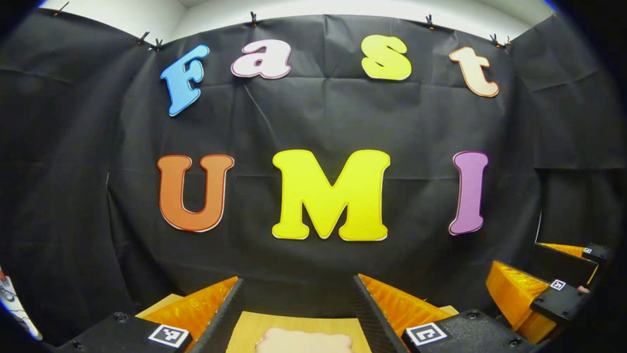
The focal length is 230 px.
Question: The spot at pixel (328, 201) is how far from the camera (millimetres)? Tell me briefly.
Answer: Approximately 610 millimetres.

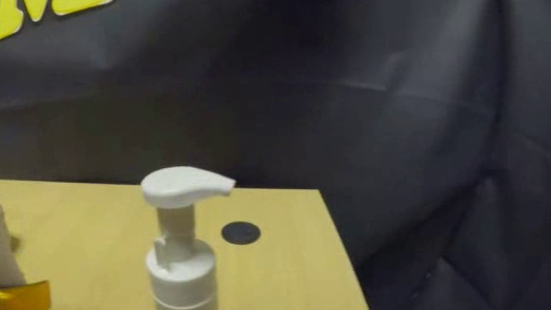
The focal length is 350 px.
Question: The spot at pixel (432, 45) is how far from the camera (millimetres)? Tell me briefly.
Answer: Approximately 605 millimetres.

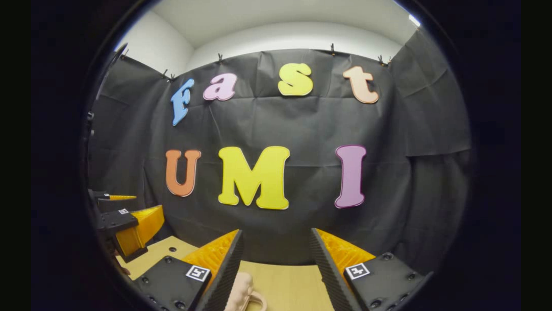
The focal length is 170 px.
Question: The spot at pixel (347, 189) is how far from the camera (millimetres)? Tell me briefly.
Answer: Approximately 720 millimetres.

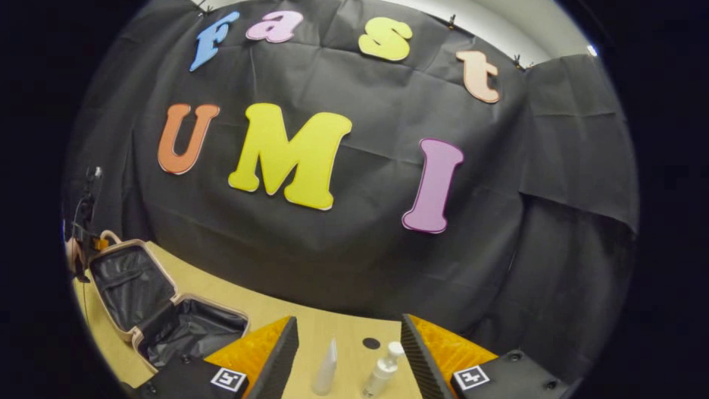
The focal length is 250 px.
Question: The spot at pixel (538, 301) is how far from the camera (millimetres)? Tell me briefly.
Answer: Approximately 647 millimetres.

